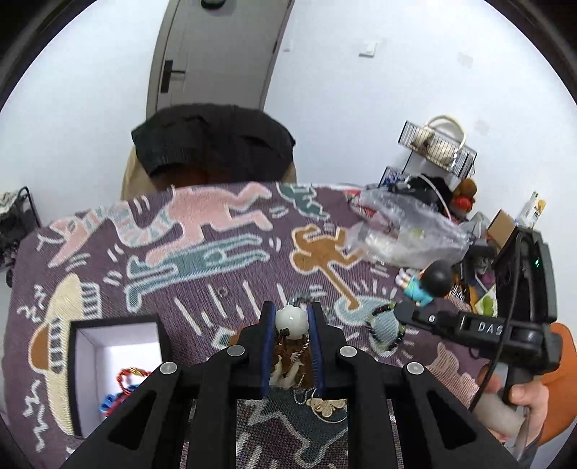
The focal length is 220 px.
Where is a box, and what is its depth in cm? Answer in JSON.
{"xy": [139, 344], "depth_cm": 18.5}
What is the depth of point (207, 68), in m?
1.02
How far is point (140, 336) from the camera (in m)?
0.18
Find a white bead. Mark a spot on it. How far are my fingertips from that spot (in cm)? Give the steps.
Where the fingertips would meet: pixel (290, 308), depth ≈ 13.1 cm
White bead: pixel (291, 318), depth ≈ 11.8 cm
Forward = object depth − fingertip depth = 11.8 − 13.1 = -1.3 cm
Right of the fingertips ≈ 0.1 cm
Down from the fingertips ≈ 0.2 cm
Total distance = √(forward² + right² + down²) = √((-1.3)² + 0.1² + 0.2²) = 1.3 cm
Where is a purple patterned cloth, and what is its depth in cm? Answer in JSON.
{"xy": [199, 258], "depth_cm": 30.9}
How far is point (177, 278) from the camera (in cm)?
27.1
